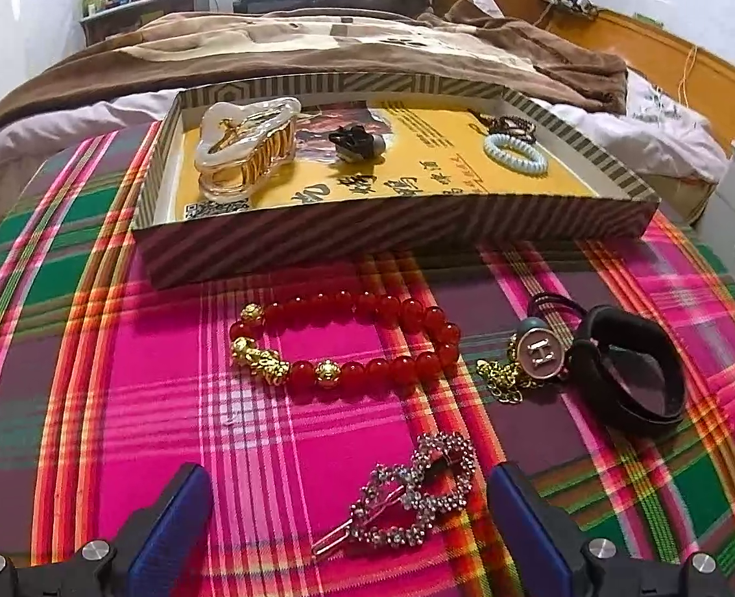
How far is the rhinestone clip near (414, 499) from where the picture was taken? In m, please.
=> Relative to the camera, the rhinestone clip near (414, 499) sits at a depth of 0.104 metres.
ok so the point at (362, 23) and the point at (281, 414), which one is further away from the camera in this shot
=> Of the point at (362, 23) and the point at (281, 414), the more remote from the camera is the point at (362, 23).
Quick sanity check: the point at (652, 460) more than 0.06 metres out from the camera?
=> Yep
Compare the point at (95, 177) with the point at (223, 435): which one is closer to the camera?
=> Between the point at (223, 435) and the point at (95, 177), the nearer to the camera turns out to be the point at (223, 435).
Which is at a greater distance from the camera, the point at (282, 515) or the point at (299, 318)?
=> When the point at (282, 515) and the point at (299, 318) are compared by camera distance, the farther is the point at (299, 318).
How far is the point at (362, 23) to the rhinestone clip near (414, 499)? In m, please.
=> Measured point to point, the point at (362, 23) and the rhinestone clip near (414, 499) are 1.825 metres apart.
